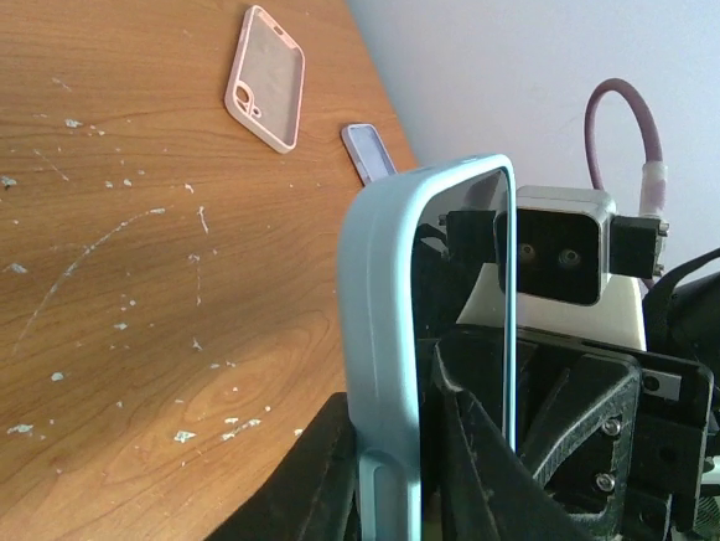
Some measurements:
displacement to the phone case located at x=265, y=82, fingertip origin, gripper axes 12.7 cm to the left, then 1.9 cm up, then 40.9 cm forward.
